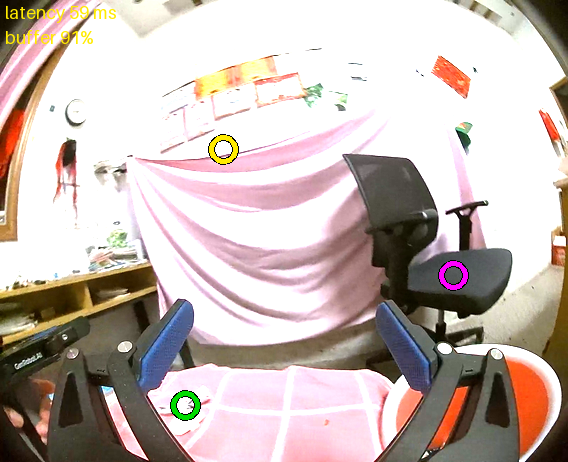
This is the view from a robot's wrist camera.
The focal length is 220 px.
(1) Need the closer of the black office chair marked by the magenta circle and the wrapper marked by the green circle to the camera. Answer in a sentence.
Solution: Of the black office chair marked by the magenta circle and the wrapper marked by the green circle, the shallower in depth is the wrapper.
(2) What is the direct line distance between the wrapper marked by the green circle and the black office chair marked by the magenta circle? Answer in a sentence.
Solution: The segment joining the wrapper marked by the green circle and the black office chair marked by the magenta circle has a length of 710 millimeters.
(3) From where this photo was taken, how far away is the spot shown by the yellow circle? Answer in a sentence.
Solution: The spot shown by the yellow circle has a depth from the camera of 1078 millimeters.
